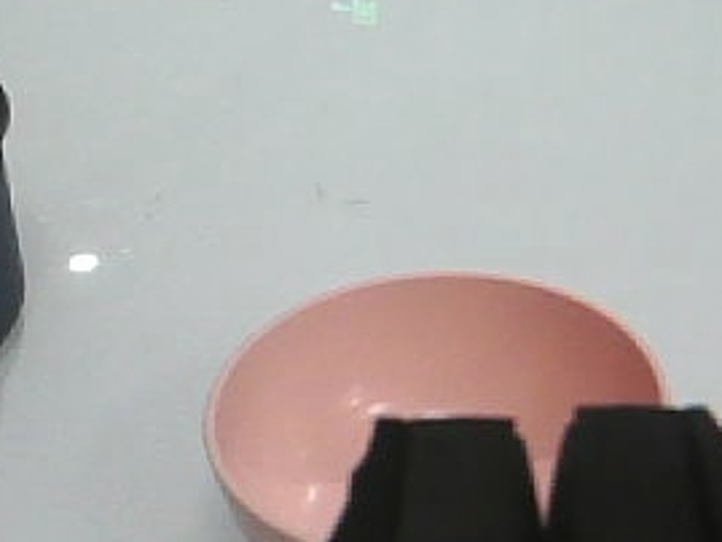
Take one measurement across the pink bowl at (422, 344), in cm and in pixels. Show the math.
Actual size ≈ 13.4 cm
Edge pixels: (218, 472), (624, 330)
Size in pixels = sqrt((624 - 218)^2 + (472 - 330)^2) = 430 px
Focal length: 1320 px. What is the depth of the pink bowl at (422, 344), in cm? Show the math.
Depth = focal length * actual size / size in pixels = 1320 * 13.4 / 430 = 41.1 cm
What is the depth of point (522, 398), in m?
0.433
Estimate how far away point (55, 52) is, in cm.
76.6
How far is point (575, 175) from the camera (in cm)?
63.9
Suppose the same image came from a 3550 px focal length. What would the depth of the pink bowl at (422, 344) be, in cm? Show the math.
Depth = focal length * actual size / size in pixels = 3550 * 13.4 / 430 = 110.6 cm
